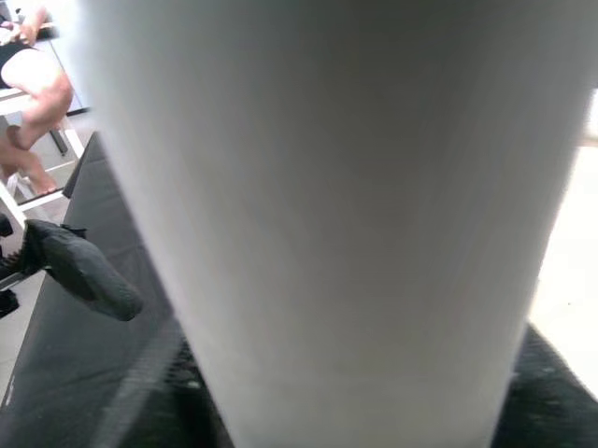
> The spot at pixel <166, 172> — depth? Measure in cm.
5 centimetres
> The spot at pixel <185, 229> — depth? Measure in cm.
5 centimetres
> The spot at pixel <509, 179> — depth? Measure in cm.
4 centimetres
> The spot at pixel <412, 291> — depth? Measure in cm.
5 centimetres
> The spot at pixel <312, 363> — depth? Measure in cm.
5 centimetres
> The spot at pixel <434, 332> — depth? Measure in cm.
5 centimetres
